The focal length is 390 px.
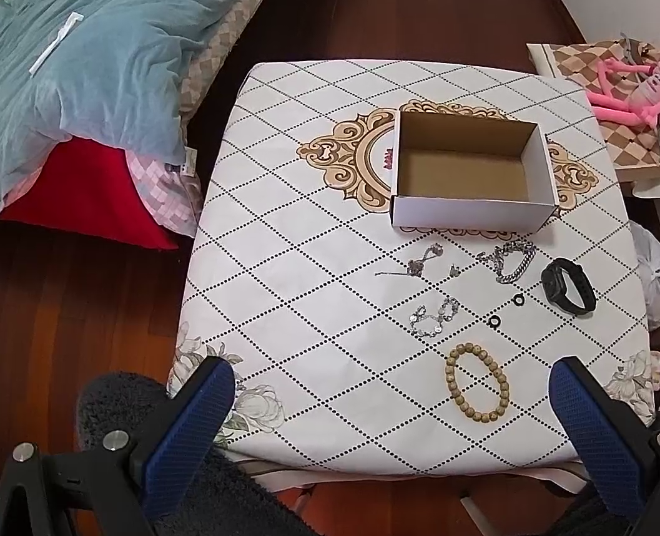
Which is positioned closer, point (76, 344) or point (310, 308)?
point (310, 308)

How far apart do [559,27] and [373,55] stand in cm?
86.4

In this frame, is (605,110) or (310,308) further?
(605,110)

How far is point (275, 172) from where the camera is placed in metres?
0.484

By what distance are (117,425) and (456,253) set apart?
1.421ft

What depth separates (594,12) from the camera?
903 mm

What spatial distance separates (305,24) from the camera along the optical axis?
4.161 feet

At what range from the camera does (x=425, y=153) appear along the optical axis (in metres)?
0.465

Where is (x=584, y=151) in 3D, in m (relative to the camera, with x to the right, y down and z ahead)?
(0.363, -0.168, 0.445)

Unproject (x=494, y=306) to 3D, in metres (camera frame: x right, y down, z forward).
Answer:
(0.178, 0.044, 0.390)

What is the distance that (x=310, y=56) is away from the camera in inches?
46.86

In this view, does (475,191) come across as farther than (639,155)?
No

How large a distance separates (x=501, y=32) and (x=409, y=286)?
4.343 ft

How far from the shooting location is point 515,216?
38.0 cm

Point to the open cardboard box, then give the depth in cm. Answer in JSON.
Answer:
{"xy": [467, 167], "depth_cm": 45.2}

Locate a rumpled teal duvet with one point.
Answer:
[73,60]

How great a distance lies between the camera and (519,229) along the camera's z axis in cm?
40.6

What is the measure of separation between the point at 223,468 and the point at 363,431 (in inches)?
5.92

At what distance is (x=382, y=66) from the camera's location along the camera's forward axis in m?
0.538
